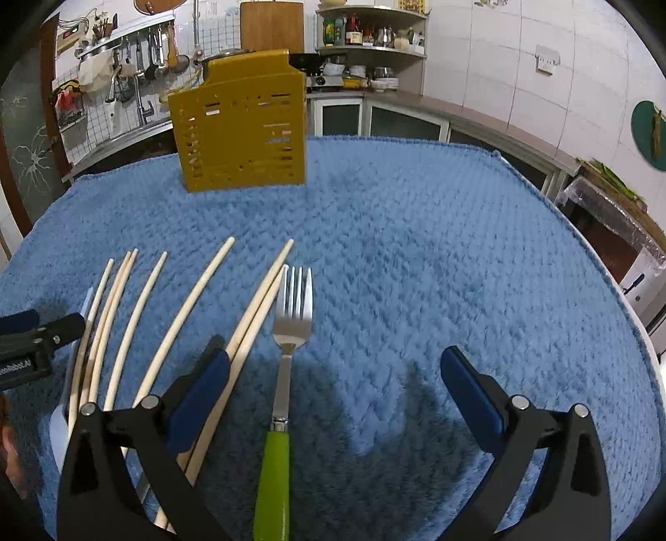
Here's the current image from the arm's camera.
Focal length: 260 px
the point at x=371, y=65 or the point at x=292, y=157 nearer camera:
The point at x=292, y=157
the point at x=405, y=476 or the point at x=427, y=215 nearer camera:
The point at x=405, y=476
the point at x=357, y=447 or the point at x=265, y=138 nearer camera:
The point at x=357, y=447
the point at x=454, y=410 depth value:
11.3 centimeters
